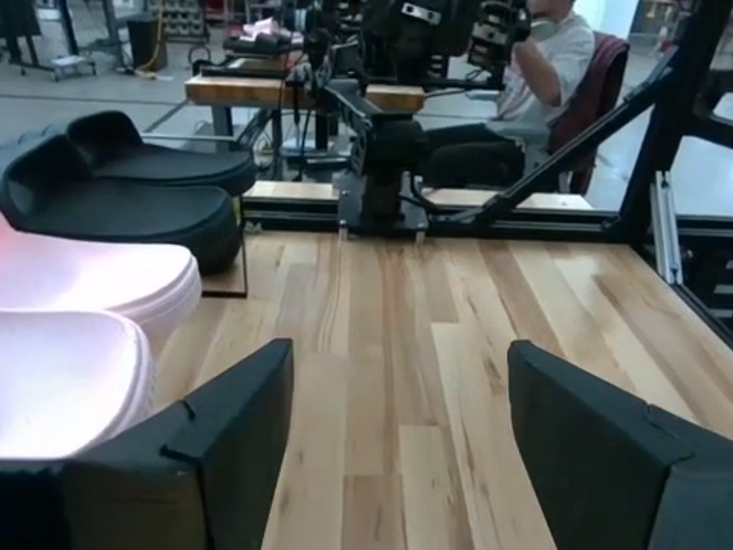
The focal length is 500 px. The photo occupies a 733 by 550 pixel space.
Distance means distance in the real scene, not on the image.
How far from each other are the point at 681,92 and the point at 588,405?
2.271 feet

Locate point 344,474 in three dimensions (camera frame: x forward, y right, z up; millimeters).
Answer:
(370, -17, -150)

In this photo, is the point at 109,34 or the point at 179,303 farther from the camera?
the point at 109,34

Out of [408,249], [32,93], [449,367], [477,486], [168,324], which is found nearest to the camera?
[168,324]

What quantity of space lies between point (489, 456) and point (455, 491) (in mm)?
46

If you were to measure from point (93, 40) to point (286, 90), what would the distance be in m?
4.725

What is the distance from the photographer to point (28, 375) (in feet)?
0.627

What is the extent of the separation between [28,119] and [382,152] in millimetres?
4010

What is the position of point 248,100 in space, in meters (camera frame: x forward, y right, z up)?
(1.619, -0.387, 0.573)

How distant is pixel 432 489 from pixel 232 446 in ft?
1.090

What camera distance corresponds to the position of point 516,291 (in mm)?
605

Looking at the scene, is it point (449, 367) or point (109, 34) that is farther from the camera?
point (109, 34)

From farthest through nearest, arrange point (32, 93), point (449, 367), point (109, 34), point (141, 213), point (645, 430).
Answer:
1. point (109, 34)
2. point (32, 93)
3. point (449, 367)
4. point (141, 213)
5. point (645, 430)

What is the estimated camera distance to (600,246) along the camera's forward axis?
2.365 feet

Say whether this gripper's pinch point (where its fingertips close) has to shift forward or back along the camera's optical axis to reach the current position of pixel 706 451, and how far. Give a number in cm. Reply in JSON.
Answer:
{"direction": "back", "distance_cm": 4.9}

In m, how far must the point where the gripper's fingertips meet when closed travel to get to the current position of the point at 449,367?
0.384

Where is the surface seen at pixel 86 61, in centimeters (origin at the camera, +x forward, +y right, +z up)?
(493.6, -281.9, 214.5)

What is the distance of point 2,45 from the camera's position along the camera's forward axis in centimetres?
478.0

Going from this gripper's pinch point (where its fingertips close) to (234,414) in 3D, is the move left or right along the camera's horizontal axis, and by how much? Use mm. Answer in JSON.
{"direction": "left", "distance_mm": 28}

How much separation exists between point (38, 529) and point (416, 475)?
36.7cm

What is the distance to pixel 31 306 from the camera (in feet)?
0.853

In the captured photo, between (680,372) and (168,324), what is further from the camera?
(680,372)

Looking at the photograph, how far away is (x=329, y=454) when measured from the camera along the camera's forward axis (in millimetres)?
386

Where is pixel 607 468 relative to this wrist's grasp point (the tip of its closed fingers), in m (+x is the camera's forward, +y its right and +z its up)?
(-0.040, 0.025, -0.007)

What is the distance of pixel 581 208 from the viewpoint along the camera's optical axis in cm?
78.0

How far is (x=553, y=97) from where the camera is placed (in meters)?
1.815

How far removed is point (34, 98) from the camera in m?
4.095
